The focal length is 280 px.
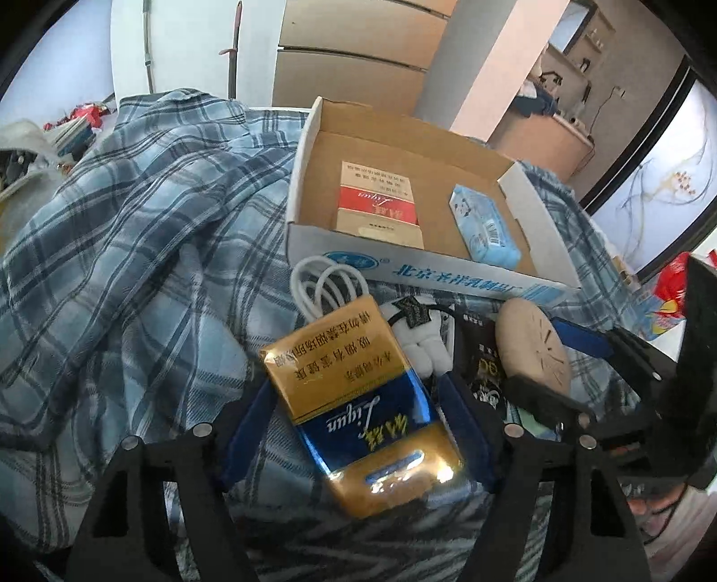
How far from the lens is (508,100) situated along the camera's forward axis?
85.5 centimetres

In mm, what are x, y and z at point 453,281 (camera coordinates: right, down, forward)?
(62, -13, 171)

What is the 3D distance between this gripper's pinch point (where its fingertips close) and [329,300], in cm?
4.1

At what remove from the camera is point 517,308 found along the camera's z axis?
150 millimetres

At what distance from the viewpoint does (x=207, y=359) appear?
0.353ft

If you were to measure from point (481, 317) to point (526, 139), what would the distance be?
1.466 meters

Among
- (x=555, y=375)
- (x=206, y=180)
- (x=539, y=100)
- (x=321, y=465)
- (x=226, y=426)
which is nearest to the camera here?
(x=226, y=426)

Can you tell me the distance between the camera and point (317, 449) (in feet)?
0.312

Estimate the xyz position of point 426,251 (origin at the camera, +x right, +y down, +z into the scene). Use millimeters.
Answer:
(36, -27, 141)

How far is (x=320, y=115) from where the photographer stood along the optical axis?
223 mm

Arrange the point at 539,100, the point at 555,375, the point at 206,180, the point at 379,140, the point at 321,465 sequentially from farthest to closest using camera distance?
the point at 539,100, the point at 379,140, the point at 206,180, the point at 555,375, the point at 321,465

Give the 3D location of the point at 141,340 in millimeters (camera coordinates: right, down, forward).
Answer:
(-112, 20, 109)

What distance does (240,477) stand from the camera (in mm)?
66

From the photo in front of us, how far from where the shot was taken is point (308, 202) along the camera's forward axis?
7.42 inches

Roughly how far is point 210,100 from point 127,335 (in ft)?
0.893

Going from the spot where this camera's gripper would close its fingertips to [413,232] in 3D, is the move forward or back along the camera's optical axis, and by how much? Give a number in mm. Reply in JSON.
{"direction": "forward", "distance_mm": 37}

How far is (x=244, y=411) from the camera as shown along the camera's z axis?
81 mm

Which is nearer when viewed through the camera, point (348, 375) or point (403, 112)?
point (348, 375)

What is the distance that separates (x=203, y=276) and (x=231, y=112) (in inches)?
9.16

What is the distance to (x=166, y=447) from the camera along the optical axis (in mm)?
60

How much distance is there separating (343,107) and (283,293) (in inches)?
7.80

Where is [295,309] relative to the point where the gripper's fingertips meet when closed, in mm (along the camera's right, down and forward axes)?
(-35, -30, 23)

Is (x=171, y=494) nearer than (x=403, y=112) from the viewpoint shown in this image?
Yes

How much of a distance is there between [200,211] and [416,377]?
15.1 cm

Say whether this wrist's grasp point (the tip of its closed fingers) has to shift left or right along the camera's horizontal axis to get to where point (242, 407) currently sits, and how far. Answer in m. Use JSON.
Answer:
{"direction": "left", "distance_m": 0.039}

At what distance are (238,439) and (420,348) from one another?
9.4cm

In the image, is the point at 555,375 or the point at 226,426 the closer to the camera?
the point at 226,426
